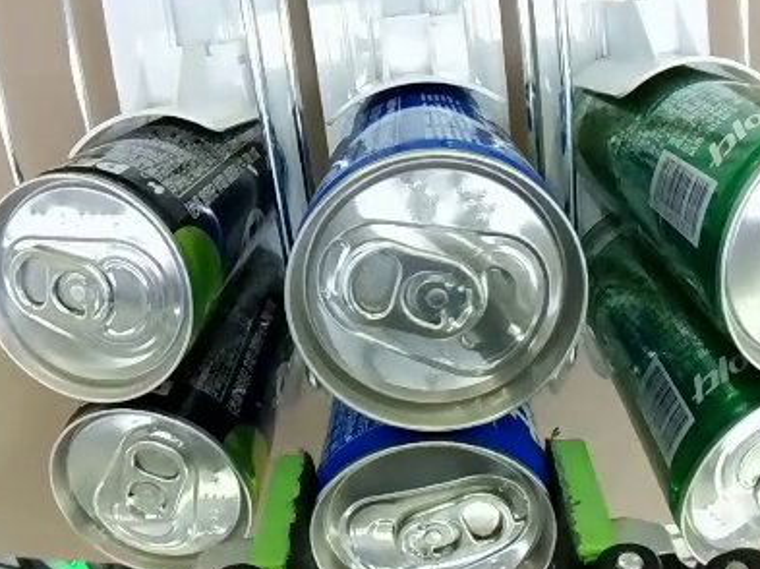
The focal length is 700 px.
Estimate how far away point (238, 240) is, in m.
0.176
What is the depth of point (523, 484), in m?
0.125
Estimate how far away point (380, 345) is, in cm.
12.2
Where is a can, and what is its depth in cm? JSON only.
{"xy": [438, 281], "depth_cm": 11.7}
